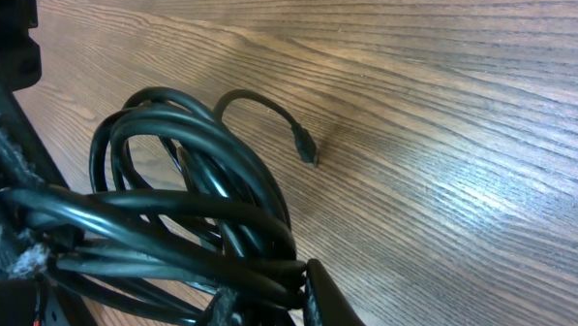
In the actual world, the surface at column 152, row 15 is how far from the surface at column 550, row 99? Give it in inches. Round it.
The segment joining the surface at column 152, row 15 and the surface at column 550, row 99 has a length of 17 in.
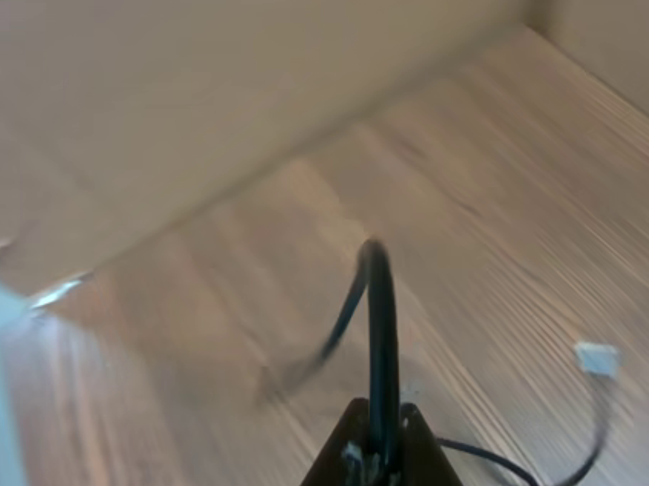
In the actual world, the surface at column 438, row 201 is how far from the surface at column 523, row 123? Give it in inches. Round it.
The segment joining the surface at column 438, row 201 and the surface at column 523, row 123 has a length of 6 in.
